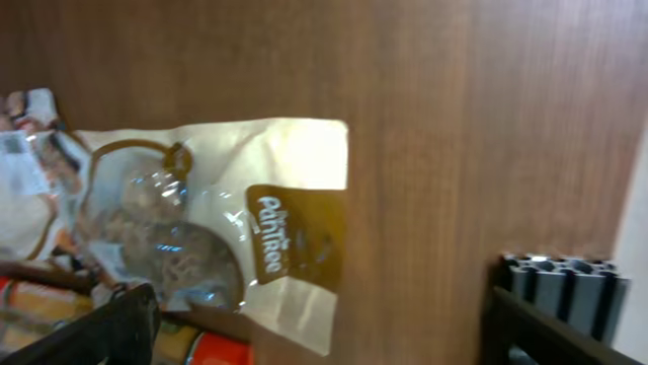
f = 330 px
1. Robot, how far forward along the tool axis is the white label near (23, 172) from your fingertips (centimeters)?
15.7 centimeters.
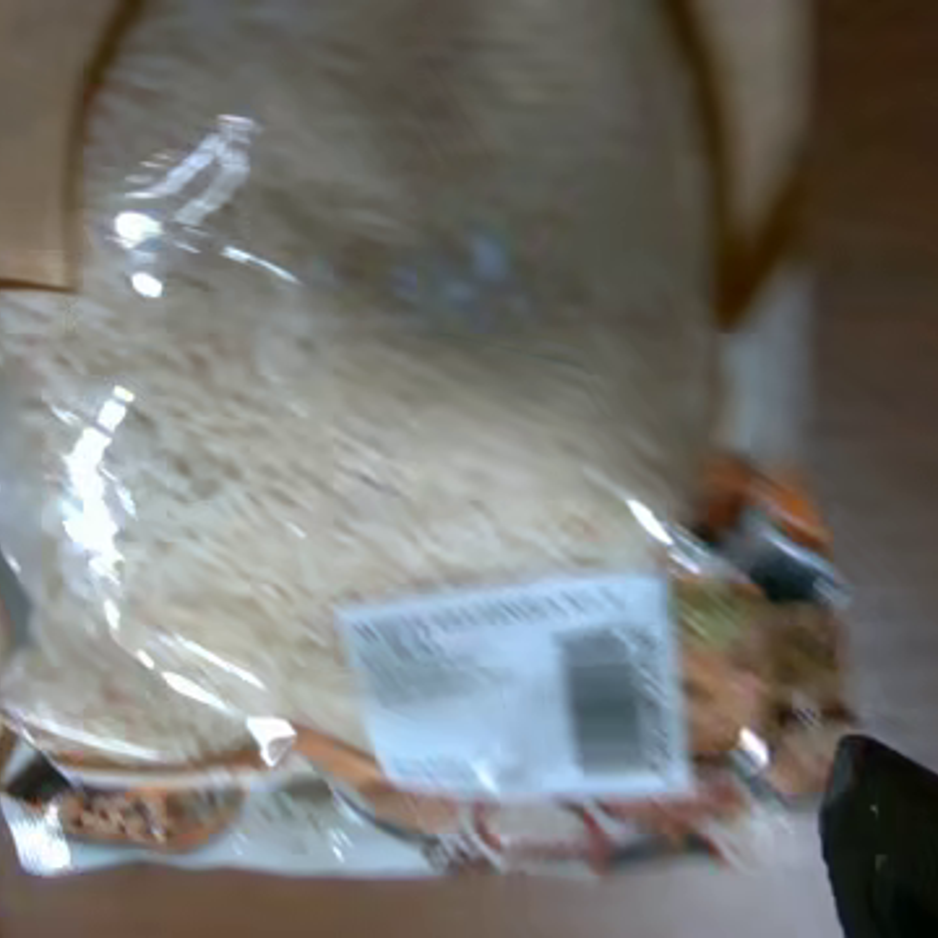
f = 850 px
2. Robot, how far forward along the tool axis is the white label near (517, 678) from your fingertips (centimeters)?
3.3 centimeters.
